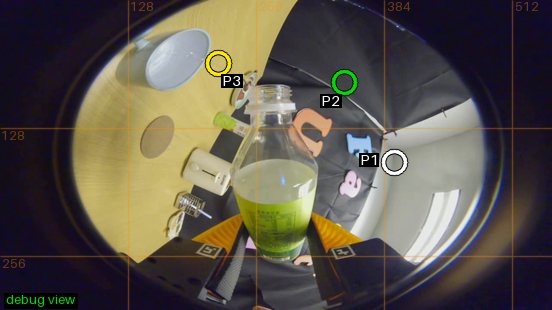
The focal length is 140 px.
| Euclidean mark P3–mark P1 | 2423 mm. |
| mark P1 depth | 1620 mm. |
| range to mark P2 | 841 mm. |
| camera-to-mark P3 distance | 284 mm. |
